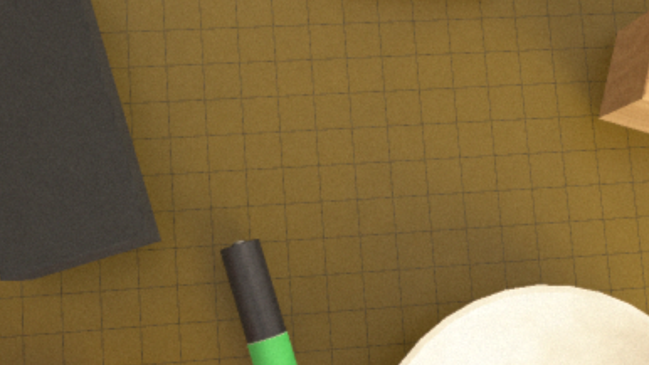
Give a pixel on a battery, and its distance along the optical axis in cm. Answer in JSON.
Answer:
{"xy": [259, 315], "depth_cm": 35.0}

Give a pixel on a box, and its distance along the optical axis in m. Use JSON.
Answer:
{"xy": [39, 116], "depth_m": 0.323}

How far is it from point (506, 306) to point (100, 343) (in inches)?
7.09

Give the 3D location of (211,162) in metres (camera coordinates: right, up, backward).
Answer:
(-0.052, 0.009, -0.374)

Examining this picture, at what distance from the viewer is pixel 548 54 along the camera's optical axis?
396 millimetres

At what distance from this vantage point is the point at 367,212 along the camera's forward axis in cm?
37.8

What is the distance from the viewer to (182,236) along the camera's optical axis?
0.37 m

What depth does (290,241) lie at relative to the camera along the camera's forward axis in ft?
1.23

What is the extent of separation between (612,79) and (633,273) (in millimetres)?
93

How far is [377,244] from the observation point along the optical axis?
0.38 meters

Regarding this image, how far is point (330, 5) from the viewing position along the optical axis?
38.8 cm

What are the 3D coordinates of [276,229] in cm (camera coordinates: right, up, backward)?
(-2.2, -2.2, -37.3)

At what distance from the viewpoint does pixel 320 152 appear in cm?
38.0

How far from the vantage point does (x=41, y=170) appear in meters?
0.32
